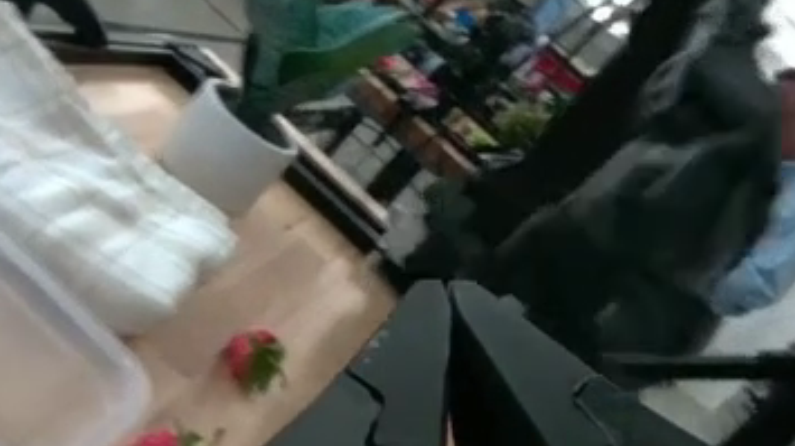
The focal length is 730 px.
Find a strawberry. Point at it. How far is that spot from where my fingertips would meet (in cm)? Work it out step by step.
Where the fingertips would meet: at (459, 319), depth: about 11.0 cm
Strawberry: at (256, 352), depth: about 44.6 cm
Forward = object depth - fingertip depth = 44.6 - 11.0 = 33.6 cm
Right of the fingertips: about -9.3 cm
Down from the fingertips: about 7.9 cm
Straight-line distance = sqrt(forward^2 + right^2 + down^2) = sqrt(33.6^2 + (-9.3)^2 + 7.9^2) = 35.7 cm
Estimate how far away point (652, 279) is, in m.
0.388
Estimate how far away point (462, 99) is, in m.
1.999
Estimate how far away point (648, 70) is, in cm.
68.0
